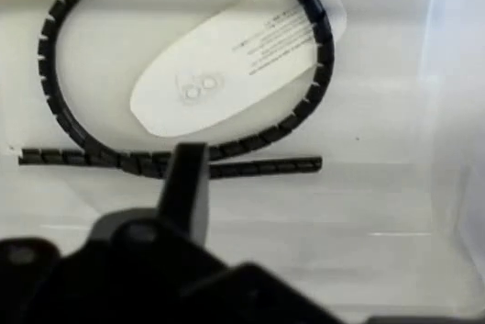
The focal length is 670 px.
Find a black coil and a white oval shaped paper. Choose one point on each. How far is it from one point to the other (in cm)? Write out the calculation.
Black coil: at (147, 164), depth ≈ 43.8 cm
White oval shaped paper: at (244, 52), depth ≈ 41.3 cm
Offset in the image plane ≈ 9.6 cm
Depth offset = 43.8 - 41.3 = 2.5 cm
Total distance = √(offset in the image plane² + depth offset²) = √(9.6² + 2.5²) = 9.9 cm
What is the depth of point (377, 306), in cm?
51.1
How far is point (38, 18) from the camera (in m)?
0.41
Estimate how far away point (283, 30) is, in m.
0.41
